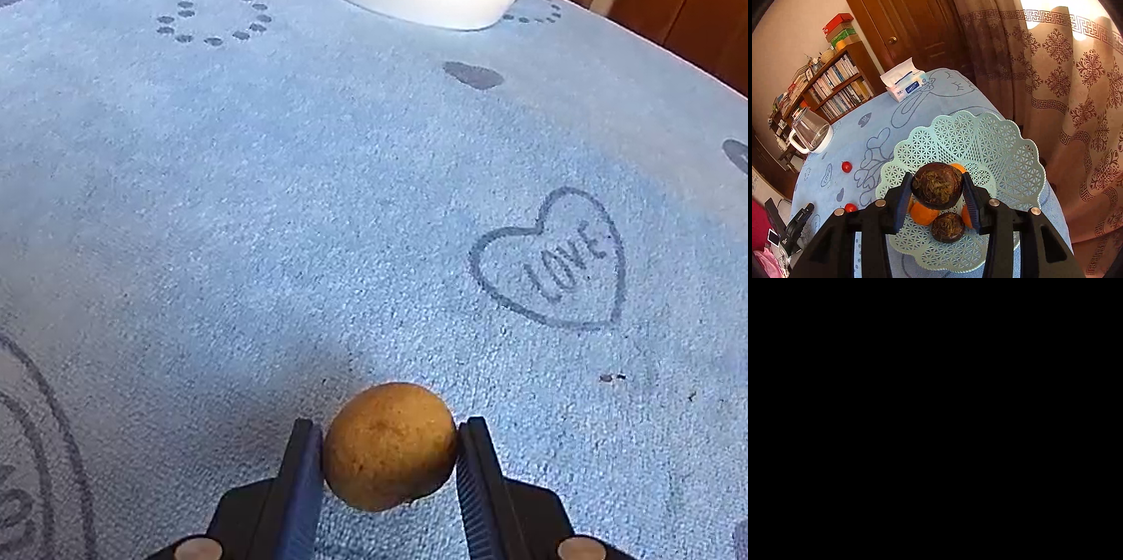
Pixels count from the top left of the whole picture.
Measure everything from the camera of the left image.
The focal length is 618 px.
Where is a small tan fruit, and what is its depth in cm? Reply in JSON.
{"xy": [389, 444], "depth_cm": 11.4}
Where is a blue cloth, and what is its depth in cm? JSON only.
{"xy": [96, 219], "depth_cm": 16.4}
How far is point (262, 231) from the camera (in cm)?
18.2
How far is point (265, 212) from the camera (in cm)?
18.7
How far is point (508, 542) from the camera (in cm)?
8.0
